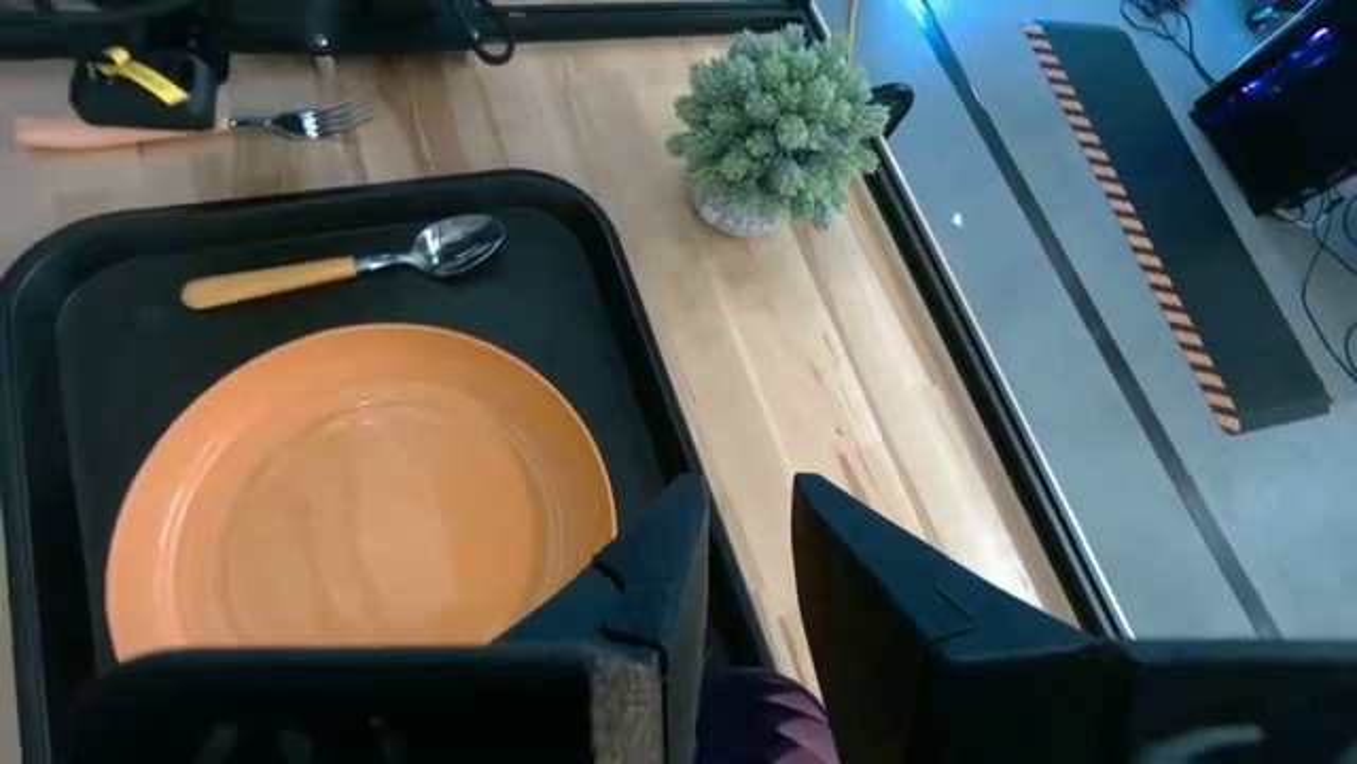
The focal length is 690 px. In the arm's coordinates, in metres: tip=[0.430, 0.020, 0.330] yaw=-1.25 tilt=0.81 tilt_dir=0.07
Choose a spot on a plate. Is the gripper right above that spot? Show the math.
Plate: pixel (369, 499)
Going straight down, the gripper lands at: (567, 639)
Error right in the image ~ -0.120 m
Error up in the image ~ 0.074 m
Image right, in the arm's axes = (cos(yaw), sin(yaw)) = (cos(-1.25), sin(-1.25)) = (0.315, -0.949)
Image up, in the arm's axes = (-sin(yaw), cos(yaw)) = (0.949, 0.315)
Move = error right * image right + error up * image up = -0.120 * (0.315, -0.949) + 0.074 * (0.949, 0.315) = (0.032, 0.137) m
Target = tip + move = (0.430, 0.020) + (0.032, 0.137) = (0.462, 0.157) m
Distance to move = sqrt(0.032**2 + 0.137**2) = 0.141 m
Lined up (within 0.02 m)? 0.141 >= 0.02, so no
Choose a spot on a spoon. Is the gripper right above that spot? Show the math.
Spoon: pixel (454, 245)
Going straight down, the gripper lands at: (567, 639)
Error right in the image ~ -0.096 m
Error up in the image ~ 0.252 m
Image right, in the arm's axes = (cos(yaw), sin(yaw)) = (cos(-1.25), sin(-1.25)) = (0.315, -0.949)
Image up, in the arm's axes = (-sin(yaw), cos(yaw)) = (0.949, 0.315)
Move = error right * image right + error up * image up = -0.096 * (0.315, -0.949) + 0.252 * (0.949, 0.315) = (0.209, 0.170) m
Target = tip + move = (0.430, 0.020) + (0.209, 0.170) = (0.639, 0.190) m
Distance to move = sqrt(0.209**2 + 0.170**2) = 0.269 m
Lined up (within 0.02 m)? 0.269 >= 0.02, so no
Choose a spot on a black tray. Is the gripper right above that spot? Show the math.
Black tray: pixel (111, 353)
Going straight down, the gripper lands at: (567, 639)
Error right in the image ~ -0.273 m
Error up in the image ~ 0.149 m
Image right, in the arm's axes = (cos(yaw), sin(yaw)) = (cos(-1.25), sin(-1.25)) = (0.315, -0.949)
Image up, in the arm's axes = (-sin(yaw), cos(yaw)) = (0.949, 0.315)
Move = error right * image right + error up * image up = -0.273 * (0.315, -0.949) + 0.149 * (0.949, 0.315) = (0.055, 0.306) m
Target = tip + move = (0.430, 0.020) + (0.055, 0.306) = (0.485, 0.326) m
Distance to move = sqrt(0.055**2 + 0.306**2) = 0.311 m
Lined up (within 0.02 m)? 0.311 >= 0.02, so no
